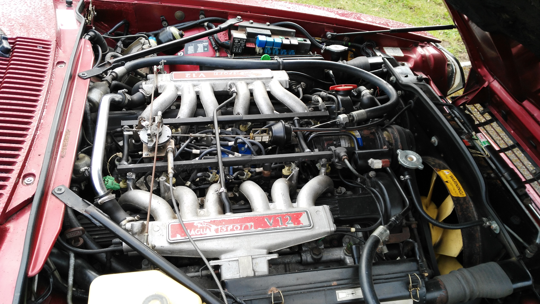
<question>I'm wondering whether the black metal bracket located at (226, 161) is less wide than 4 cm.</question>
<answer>yep</answer>
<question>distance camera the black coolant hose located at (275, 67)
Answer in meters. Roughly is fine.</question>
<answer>Around 1.35 m.</answer>
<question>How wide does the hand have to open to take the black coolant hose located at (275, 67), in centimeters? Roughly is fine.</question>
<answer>3 cm</answer>
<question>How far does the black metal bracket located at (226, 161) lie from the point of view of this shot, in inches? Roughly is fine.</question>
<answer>Approximately 40 in.</answer>
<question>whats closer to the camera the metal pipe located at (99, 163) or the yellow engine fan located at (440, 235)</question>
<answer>The closer one is the metal pipe.</answer>
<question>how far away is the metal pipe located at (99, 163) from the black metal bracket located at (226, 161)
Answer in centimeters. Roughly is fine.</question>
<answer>Around 30 cm.</answer>
